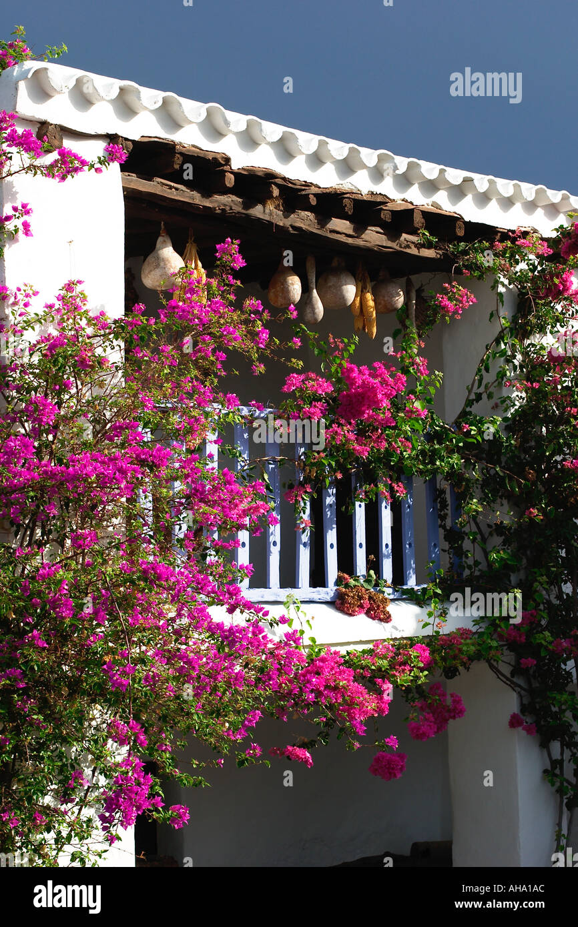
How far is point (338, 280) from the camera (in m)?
6.469
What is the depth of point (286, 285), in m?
6.246
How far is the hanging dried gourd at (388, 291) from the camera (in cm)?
676.6
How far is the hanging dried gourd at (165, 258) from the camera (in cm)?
554.7
